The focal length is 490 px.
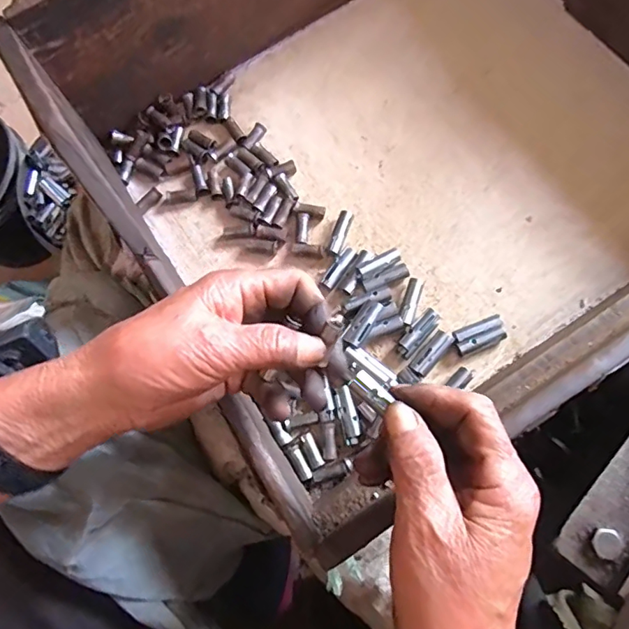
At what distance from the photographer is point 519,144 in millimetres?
408

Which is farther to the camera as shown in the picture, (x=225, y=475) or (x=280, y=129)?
(x=280, y=129)

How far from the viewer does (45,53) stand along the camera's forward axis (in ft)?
1.102

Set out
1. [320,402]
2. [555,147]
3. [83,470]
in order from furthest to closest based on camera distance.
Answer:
[555,147]
[83,470]
[320,402]

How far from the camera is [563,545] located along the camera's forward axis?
32.9cm

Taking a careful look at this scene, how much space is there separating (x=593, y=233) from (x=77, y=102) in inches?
16.34

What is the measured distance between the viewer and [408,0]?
454 mm

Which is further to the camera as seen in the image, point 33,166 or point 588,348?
point 33,166

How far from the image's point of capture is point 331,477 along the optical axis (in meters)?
0.346

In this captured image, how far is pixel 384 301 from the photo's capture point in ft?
1.221

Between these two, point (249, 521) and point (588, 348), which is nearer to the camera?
point (588, 348)

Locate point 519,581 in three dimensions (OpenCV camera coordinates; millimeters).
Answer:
(84, 110, 202)

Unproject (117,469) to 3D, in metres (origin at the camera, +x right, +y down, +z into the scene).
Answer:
(-0.134, 0.105, 0.330)

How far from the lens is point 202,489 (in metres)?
0.372

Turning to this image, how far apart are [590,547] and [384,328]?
19.8 cm

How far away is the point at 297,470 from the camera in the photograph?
1.143 feet

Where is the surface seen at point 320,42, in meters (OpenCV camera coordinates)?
(0.005, -0.251, 0.450)

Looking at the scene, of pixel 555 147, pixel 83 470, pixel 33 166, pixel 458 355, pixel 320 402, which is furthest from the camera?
pixel 33 166

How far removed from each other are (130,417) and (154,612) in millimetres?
183

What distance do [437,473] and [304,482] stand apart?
0.154 metres

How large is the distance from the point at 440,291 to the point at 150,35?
0.969 feet

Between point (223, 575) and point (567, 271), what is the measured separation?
401 millimetres

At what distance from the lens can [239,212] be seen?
1.330ft
